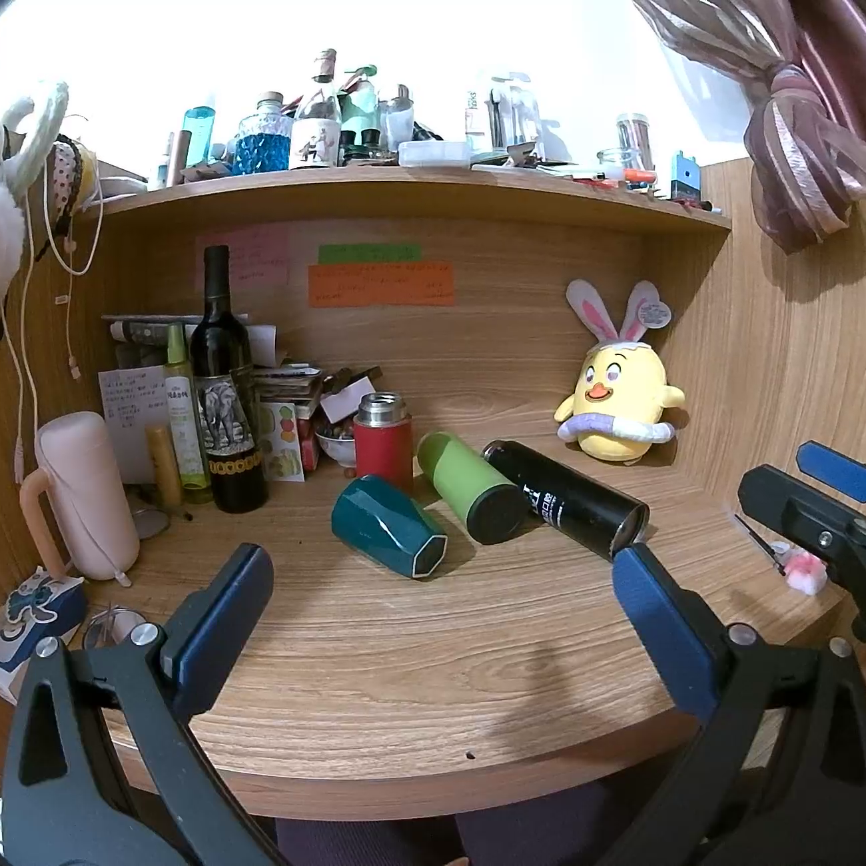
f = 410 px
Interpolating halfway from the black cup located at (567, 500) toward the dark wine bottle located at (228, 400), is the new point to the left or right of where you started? left
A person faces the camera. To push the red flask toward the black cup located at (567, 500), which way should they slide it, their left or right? left
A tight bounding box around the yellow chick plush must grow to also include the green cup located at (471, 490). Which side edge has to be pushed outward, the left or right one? left
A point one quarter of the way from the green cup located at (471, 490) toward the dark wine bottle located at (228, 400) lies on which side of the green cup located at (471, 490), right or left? left
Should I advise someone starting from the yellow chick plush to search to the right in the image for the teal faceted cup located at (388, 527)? no
